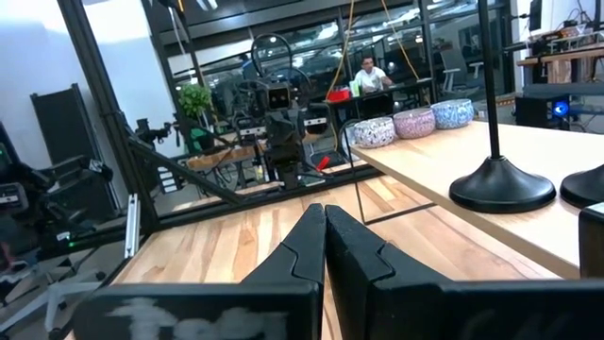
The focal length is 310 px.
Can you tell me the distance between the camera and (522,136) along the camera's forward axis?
0.356 meters

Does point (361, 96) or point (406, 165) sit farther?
point (361, 96)

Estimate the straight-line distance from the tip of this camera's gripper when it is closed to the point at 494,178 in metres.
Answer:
0.172

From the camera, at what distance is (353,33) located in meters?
3.917

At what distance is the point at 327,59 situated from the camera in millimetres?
3912

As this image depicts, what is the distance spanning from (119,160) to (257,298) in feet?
2.609

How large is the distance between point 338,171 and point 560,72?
11.701 ft

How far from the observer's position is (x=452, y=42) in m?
4.218

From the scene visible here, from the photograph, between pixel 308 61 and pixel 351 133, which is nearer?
pixel 351 133

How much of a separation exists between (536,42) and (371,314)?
14.163ft

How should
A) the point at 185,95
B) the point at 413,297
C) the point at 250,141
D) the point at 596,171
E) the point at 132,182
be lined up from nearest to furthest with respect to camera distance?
the point at 413,297 < the point at 596,171 < the point at 250,141 < the point at 132,182 < the point at 185,95

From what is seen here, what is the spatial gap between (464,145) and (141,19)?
11.484 ft

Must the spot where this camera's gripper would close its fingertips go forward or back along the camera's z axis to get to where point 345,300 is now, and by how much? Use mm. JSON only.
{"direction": "back", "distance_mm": 28}

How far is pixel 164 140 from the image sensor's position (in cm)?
229.3

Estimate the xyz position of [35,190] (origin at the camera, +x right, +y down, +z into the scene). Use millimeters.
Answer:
(-637, 49, 730)

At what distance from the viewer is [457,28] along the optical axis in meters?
4.184

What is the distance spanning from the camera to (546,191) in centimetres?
20.7

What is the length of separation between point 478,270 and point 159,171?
0.767 m

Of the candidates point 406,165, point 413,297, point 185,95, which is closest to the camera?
point 413,297

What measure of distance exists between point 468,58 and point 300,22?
2.439m

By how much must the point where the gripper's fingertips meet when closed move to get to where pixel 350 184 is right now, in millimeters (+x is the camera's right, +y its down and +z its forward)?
(116, 18, 664)

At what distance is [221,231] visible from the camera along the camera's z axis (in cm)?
67.7

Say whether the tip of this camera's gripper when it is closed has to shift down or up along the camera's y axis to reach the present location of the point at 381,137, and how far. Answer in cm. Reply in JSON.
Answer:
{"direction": "up", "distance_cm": 6.9}

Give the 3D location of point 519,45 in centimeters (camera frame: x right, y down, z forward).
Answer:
(243.8, -137.9, 337.5)

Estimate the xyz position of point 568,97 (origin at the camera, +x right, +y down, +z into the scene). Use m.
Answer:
(2.519, -0.677, 2.849)

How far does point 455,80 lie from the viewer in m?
4.359

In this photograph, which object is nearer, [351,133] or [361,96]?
[351,133]
